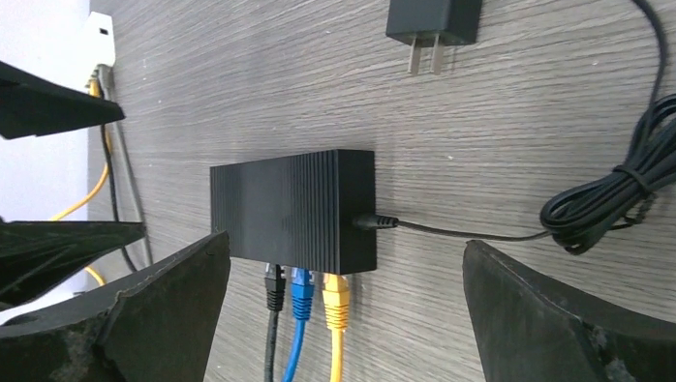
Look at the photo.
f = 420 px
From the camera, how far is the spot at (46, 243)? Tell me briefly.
Roughly 22.1cm from the viewpoint.

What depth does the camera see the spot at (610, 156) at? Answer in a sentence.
It's 15.0cm away.

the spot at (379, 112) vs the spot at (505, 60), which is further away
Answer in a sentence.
I think the spot at (379, 112).

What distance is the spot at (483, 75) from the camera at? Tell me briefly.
18.6cm from the camera.

